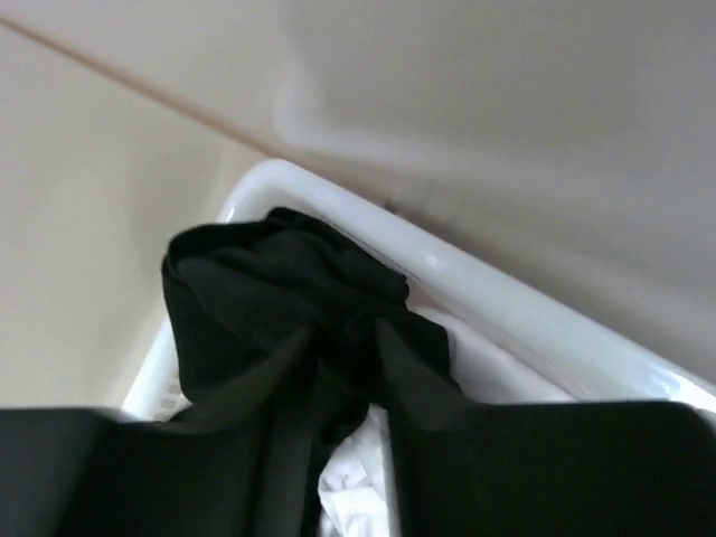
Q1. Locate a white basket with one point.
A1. (503, 297)

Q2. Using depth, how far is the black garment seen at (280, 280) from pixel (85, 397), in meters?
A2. 0.15

